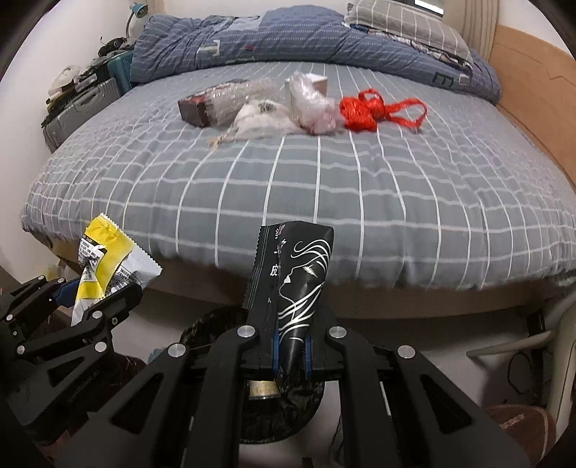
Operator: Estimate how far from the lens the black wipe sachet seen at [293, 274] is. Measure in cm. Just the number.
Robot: 9
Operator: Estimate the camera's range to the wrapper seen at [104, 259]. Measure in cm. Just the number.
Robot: 11
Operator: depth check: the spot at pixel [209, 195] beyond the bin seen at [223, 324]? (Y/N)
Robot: N
